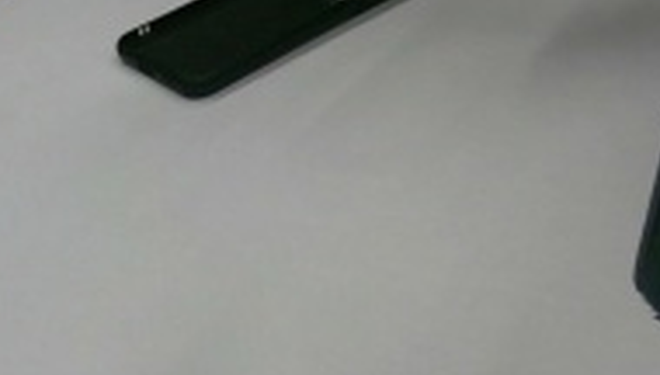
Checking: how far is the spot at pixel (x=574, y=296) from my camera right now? 23.9 cm
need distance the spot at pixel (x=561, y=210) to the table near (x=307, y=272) 9.1 cm
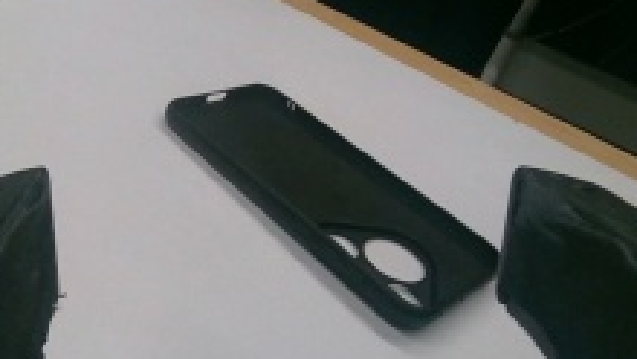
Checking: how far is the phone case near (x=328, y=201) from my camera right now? 30.3 cm
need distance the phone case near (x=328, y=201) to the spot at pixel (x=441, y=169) 9.4 cm
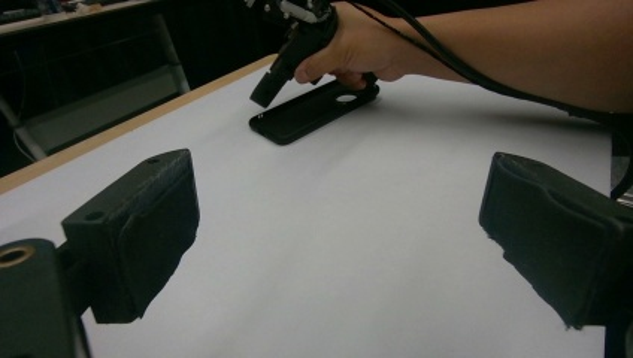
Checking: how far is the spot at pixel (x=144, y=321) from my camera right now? 20.2 cm
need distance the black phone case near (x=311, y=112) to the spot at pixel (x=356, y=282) 25.4 cm
